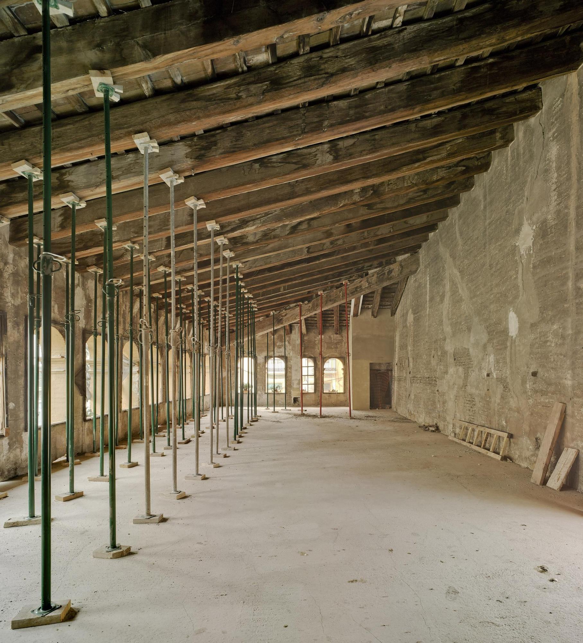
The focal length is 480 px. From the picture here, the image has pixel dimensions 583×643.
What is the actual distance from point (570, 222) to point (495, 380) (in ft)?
9.33

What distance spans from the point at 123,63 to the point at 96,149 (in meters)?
1.00

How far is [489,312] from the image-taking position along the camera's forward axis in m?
7.45

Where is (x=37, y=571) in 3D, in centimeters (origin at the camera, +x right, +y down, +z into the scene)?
(-157, 155, 295)

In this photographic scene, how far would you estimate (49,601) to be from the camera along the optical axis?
2.33 metres

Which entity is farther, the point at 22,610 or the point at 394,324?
the point at 394,324

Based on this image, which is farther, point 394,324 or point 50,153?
point 394,324

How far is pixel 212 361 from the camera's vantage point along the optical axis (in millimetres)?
6590

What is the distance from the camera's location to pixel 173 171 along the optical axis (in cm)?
466

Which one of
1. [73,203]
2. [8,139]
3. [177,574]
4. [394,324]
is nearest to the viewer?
[177,574]

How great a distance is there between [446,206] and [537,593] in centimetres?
776

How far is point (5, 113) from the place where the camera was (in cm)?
377

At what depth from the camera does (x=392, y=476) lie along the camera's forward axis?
5.71 meters

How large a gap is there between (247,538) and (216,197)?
12.2 feet

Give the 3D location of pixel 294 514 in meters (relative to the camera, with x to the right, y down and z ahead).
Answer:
(0.03, 1.68, 4.13)

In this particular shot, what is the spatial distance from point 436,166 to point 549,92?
189 centimetres

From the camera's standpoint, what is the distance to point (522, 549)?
10.9 feet

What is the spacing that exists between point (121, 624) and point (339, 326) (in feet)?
55.3

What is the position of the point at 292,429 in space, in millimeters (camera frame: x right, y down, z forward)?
(29, 2466, 10906)

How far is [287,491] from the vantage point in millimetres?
4973

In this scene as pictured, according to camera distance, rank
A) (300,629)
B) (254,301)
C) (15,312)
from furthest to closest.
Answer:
(254,301) > (15,312) > (300,629)

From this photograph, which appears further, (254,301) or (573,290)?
(254,301)

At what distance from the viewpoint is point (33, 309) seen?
14.4 feet
